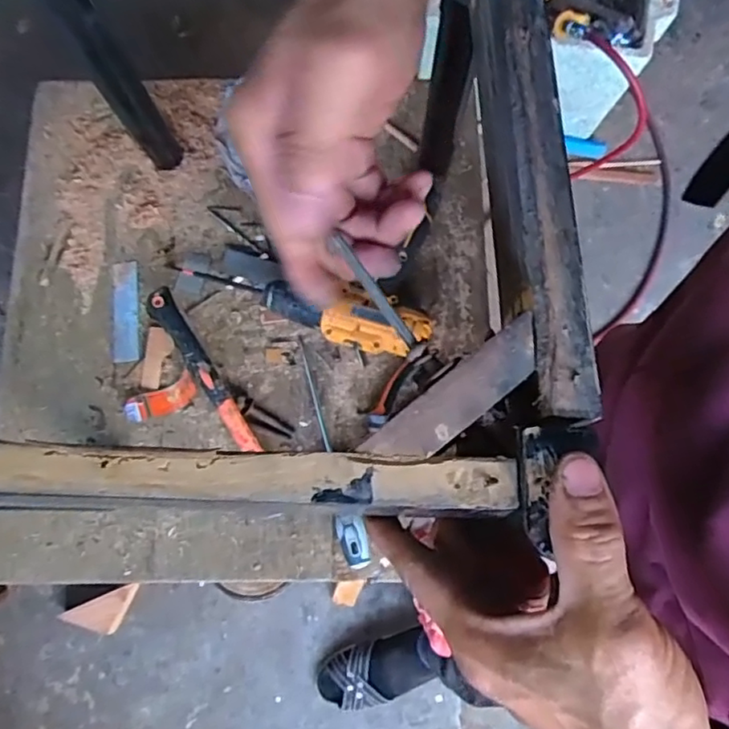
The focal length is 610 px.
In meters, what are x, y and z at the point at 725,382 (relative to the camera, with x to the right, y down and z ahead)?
(0.159, 0.008, 0.270)

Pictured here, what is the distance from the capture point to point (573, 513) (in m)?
0.226

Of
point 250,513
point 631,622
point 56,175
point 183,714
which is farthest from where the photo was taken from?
point 183,714

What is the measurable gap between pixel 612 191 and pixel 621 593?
126.2 centimetres

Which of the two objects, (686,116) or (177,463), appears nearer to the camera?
(177,463)

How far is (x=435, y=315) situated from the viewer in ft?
2.311

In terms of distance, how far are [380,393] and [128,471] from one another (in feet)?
1.467

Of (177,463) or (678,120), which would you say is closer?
(177,463)

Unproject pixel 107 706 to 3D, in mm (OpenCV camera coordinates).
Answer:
(-450, 597, 1070)

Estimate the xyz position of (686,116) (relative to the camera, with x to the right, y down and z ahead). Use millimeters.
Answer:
(701, -540, 1331)

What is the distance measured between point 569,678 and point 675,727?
0.119 feet

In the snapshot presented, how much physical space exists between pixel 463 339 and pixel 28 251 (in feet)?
1.749

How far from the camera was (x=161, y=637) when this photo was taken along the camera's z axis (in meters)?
1.095

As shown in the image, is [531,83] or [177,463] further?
[531,83]

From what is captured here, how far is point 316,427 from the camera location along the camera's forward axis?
2.224 feet

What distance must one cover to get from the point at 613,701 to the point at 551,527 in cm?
6.1

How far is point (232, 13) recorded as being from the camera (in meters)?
1.421

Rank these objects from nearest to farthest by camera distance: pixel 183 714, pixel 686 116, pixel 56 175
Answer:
pixel 56 175 → pixel 183 714 → pixel 686 116

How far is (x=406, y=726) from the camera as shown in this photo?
107.6cm

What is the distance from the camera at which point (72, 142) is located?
2.494 feet

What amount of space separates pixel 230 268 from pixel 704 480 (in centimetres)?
55.5

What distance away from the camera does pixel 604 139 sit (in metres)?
1.298

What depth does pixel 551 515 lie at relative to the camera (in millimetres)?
232
